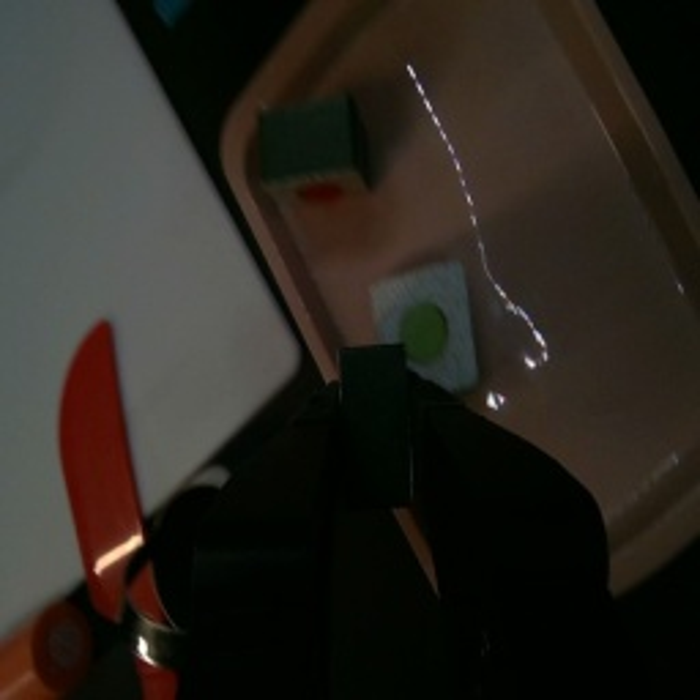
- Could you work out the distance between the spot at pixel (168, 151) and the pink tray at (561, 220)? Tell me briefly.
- Just about 174 mm.
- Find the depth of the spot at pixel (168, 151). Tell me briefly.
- Roughly 196 mm from the viewpoint.
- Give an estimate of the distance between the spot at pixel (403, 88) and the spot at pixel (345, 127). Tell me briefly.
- approx 44 mm
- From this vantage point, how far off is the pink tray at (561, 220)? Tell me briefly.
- Looks like 170 mm.
